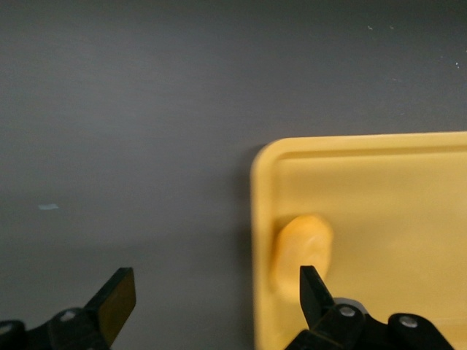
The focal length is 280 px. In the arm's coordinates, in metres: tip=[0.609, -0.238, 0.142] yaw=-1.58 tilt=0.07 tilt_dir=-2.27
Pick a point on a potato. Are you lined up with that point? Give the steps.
Potato: pixel (303, 249)
Going straight down, the gripper lands at: (219, 215)
Gap right in the picture ≈ 0.081 m
Gap up in the picture ≈ -0.022 m
Picture right, in the arm's axes = (cos(yaw), sin(yaw)) = (cos(-1.58), sin(-1.58)) = (-0.009, -1.000)
Picture up, in the arm's axes = (-sin(yaw), cos(yaw)) = (1.000, -0.009)
Move = gap right * picture right + gap up * picture up = 0.081 * (-0.009, -1.000) + (-0.022) * (1.000, -0.009) = (-0.023, -0.081) m
New position = tip + move = (0.609, -0.238) + (-0.023, -0.081) = (0.586, -0.319) m
Length of the move = sqrt((-0.023)^2 + (-0.081)^2) = 0.084 m
Lined up (within 0.02 m)? 0.084 >= 0.02, so no
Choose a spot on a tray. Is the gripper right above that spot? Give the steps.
Tray: pixel (394, 211)
Going straight down, the gripper lands at: (219, 215)
Gap right in the picture ≈ 0.199 m
Gap up in the picture ≈ 0.000 m
Picture right, in the arm's axes = (cos(yaw), sin(yaw)) = (cos(-1.58), sin(-1.58)) = (-0.009, -1.000)
Picture up, in the arm's axes = (-sin(yaw), cos(yaw)) = (1.000, -0.009)
Move = gap right * picture right + gap up * picture up = 0.199 * (-0.009, -1.000) + 0.000 * (1.000, -0.009) = (-0.002, -0.199) m
New position = tip + move = (0.609, -0.238) + (-0.002, -0.199) = (0.607, -0.437) m
Length of the move = sqrt((-0.002)^2 + (-0.199)^2) = 0.199 m
Lined up (within 0.02 m)? 0.199 >= 0.02, so no
